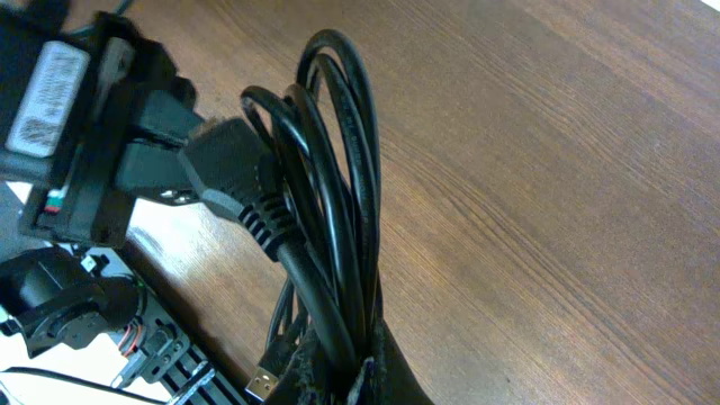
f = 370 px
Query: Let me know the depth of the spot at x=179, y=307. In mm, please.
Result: 456 millimeters
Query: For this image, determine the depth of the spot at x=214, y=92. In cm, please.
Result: 50.9 centimeters
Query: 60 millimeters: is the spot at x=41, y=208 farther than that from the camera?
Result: Yes
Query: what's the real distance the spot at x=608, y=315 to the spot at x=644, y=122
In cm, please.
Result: 24.0 centimeters
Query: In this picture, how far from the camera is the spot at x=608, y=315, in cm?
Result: 40.6 centimeters
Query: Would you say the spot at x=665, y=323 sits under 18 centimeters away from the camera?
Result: No
